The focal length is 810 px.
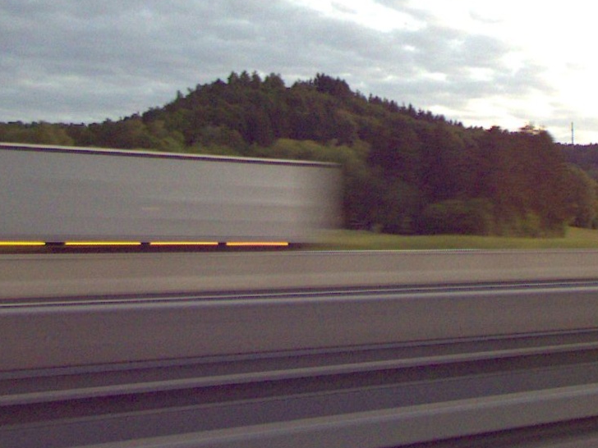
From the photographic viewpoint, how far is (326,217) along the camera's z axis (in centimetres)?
3003

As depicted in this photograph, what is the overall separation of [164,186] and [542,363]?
21511mm

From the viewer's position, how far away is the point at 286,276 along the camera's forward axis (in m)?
19.9

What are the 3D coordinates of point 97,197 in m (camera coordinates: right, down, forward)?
(-6.39, -0.82, 26.35)

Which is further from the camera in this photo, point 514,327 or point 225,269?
point 225,269

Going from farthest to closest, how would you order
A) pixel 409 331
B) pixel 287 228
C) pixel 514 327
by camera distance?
1. pixel 287 228
2. pixel 514 327
3. pixel 409 331

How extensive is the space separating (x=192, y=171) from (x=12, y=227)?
5.95 metres

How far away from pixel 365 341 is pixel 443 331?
14.9 inches

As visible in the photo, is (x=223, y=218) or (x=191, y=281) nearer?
(x=191, y=281)

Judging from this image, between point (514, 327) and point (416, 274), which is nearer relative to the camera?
point (514, 327)

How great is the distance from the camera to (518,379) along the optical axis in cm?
903

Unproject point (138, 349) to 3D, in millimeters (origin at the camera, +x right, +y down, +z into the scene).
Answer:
(-542, 408, 2796)

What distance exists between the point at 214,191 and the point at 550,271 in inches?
456

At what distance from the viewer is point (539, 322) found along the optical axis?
3581mm

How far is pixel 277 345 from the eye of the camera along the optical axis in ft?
9.82

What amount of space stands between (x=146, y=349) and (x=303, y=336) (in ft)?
1.89

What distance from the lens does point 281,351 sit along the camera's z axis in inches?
120

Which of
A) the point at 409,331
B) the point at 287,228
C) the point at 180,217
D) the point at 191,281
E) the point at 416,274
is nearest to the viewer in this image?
the point at 409,331

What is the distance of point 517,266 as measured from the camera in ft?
76.3

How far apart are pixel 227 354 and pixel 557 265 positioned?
2257 centimetres

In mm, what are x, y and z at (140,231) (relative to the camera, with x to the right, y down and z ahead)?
(-5130, 245, 26979)

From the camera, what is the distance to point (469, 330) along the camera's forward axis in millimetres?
3408

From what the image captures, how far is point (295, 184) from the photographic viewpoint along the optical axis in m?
29.5
